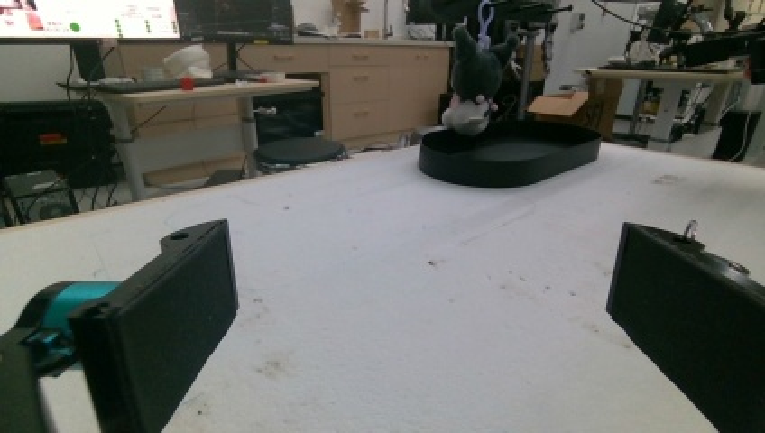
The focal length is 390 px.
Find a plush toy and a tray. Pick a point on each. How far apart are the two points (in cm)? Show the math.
Plush toy: at (479, 60), depth ≈ 48.0 cm
Tray: at (498, 163), depth ≈ 40.5 cm
Gap across the image ≈ 13.7 cm
Depth gap = 48.0 - 40.5 = 7.5 cm
Straight-line distance = √(gap across the image² + depth gap²) = √(13.7² + 7.5²) = 15.6 cm
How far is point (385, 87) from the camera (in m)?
3.048
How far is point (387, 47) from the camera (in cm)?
295.3
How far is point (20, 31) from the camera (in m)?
1.238
